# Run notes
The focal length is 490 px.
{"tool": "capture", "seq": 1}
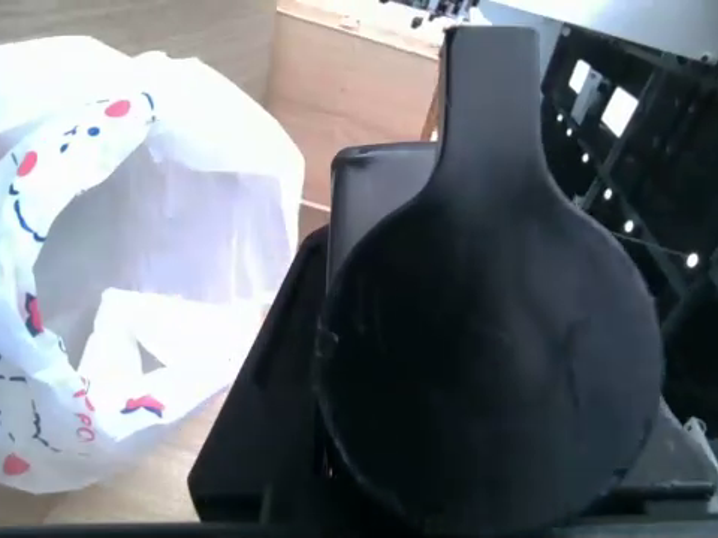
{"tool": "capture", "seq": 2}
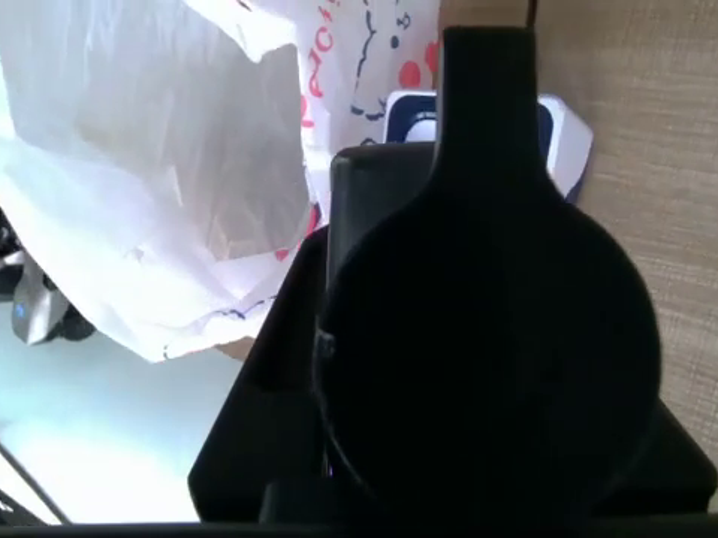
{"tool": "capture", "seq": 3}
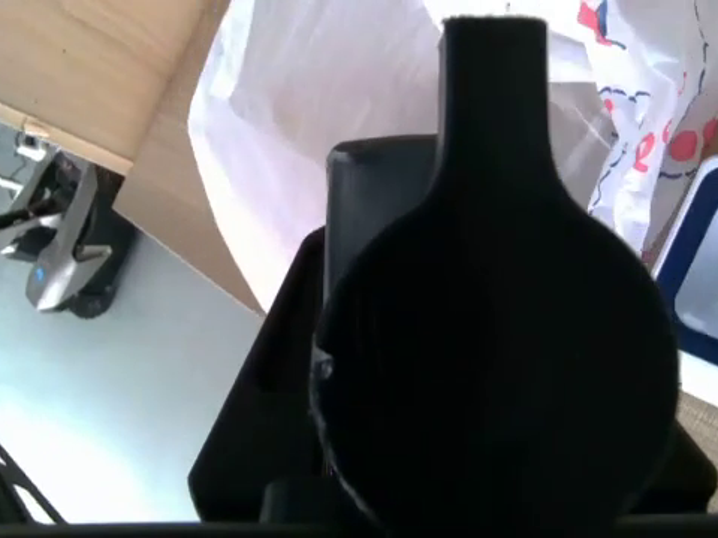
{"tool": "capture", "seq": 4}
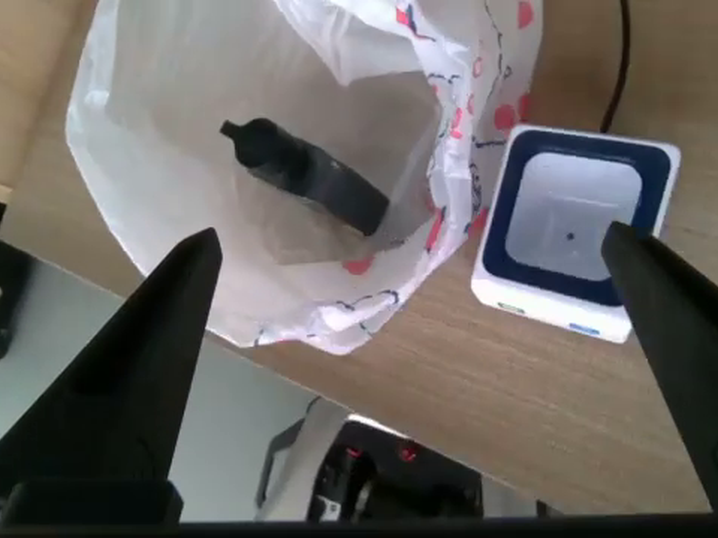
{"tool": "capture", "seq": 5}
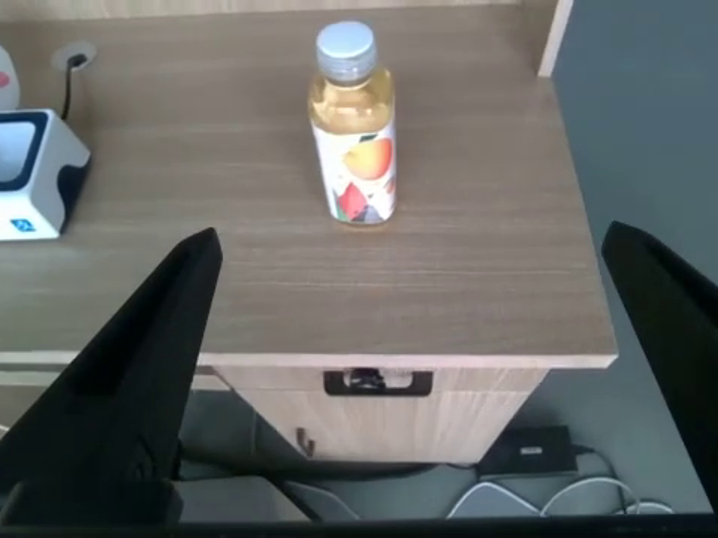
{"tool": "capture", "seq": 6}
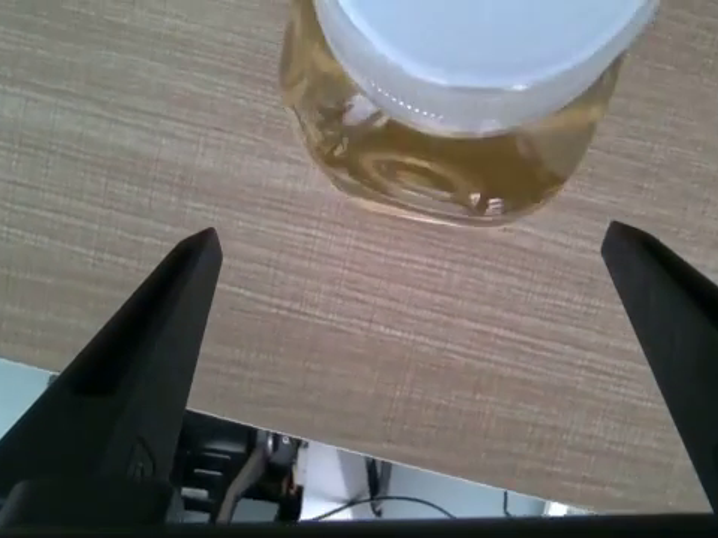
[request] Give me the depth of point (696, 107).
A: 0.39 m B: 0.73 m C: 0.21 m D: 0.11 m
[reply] C: 0.21 m
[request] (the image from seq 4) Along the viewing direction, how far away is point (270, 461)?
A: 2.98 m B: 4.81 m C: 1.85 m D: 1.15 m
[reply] D: 1.15 m
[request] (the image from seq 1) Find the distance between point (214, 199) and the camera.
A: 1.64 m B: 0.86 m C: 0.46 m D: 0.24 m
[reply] C: 0.46 m
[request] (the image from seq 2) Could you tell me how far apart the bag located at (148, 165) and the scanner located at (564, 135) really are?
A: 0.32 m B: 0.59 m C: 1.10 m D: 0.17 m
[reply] A: 0.32 m
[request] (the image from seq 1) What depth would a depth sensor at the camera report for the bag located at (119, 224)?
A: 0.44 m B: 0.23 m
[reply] A: 0.44 m
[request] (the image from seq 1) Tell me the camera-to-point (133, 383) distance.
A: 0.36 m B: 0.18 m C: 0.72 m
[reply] A: 0.36 m
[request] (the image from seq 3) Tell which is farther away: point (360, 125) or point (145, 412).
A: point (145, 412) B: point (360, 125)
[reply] A: point (145, 412)
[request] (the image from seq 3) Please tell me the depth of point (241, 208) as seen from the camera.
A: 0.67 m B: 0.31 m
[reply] B: 0.31 m
